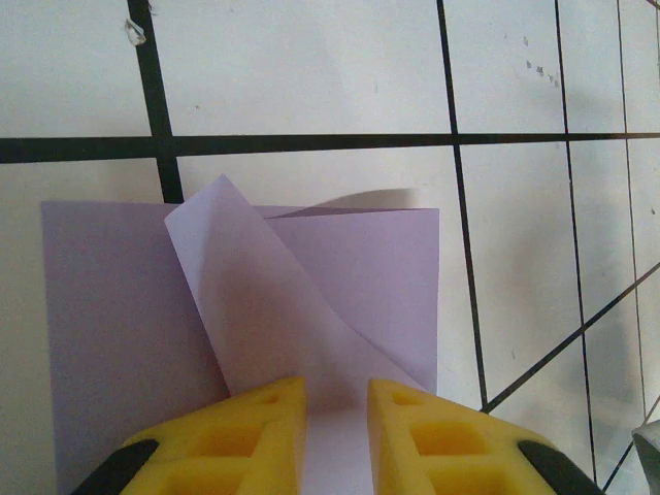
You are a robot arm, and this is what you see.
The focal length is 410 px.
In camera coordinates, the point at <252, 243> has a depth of 8 cm.
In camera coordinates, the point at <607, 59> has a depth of 24 cm.
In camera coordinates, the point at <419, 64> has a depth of 13 cm.
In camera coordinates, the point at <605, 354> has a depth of 24 cm.
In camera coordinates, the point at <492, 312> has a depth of 16 cm.
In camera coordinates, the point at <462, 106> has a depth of 14 cm.
